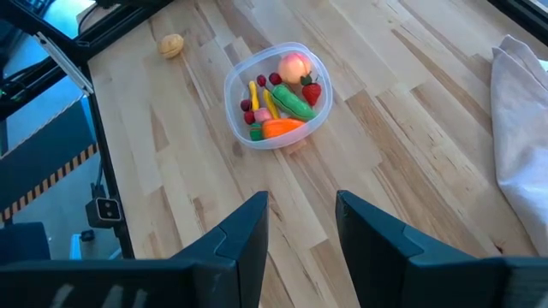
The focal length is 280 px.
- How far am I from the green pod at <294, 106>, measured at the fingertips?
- The green pod at <294, 106> is 0.353 metres away.
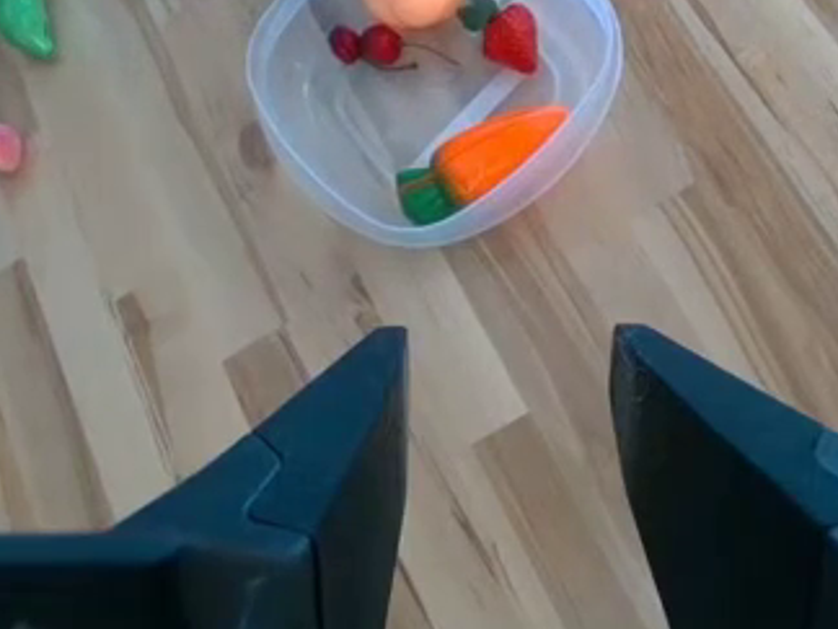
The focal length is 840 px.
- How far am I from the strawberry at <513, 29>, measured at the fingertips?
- The strawberry at <513, 29> is 0.338 metres away.
